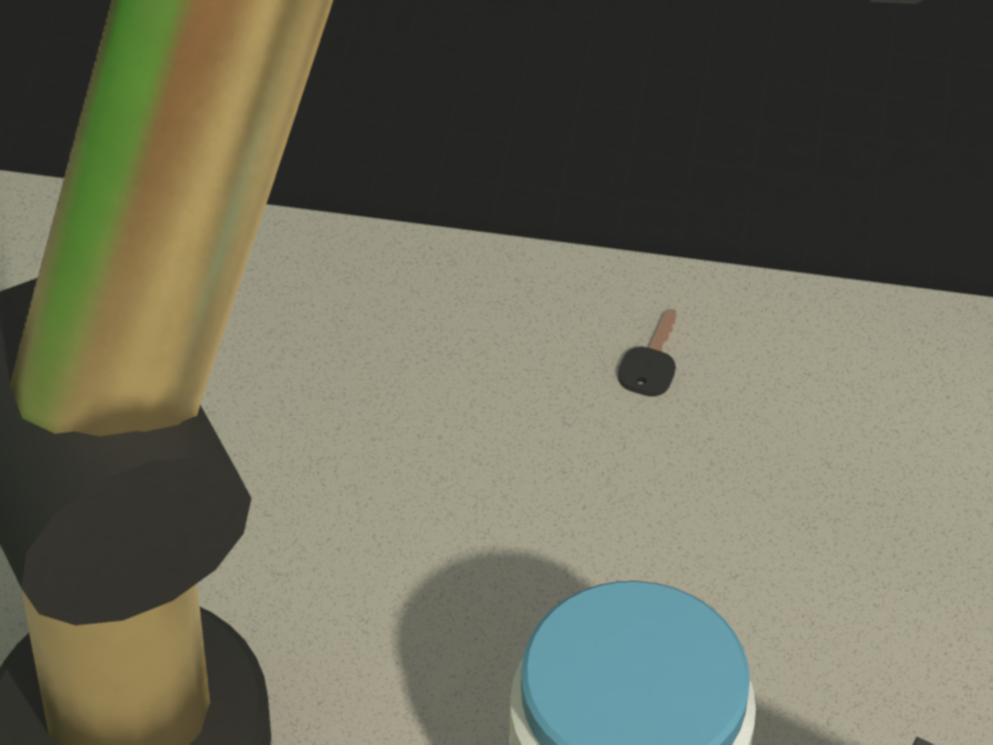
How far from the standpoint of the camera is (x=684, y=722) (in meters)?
1.028

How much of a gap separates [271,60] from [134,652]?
0.899ft

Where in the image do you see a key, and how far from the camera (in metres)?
[650, 363], 1.290 metres

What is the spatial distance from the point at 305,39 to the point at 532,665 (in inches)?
10.44

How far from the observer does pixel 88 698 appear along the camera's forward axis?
108.3cm

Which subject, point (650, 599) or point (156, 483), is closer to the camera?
point (156, 483)

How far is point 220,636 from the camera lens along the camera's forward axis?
1161 millimetres

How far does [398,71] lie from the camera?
2.404 m

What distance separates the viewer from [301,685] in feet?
3.902

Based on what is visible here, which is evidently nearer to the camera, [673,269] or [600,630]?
[600,630]

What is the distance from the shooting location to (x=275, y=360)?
1.292m

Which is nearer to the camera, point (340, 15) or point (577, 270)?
point (577, 270)

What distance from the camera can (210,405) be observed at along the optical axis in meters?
1.276

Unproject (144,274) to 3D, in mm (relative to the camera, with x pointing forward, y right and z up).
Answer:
(924, -108, 30)

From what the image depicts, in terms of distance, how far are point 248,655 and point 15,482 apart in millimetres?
203

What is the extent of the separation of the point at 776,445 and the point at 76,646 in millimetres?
344

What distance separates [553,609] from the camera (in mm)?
1057

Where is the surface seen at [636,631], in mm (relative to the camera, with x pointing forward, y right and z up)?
(1051, 49, -90)
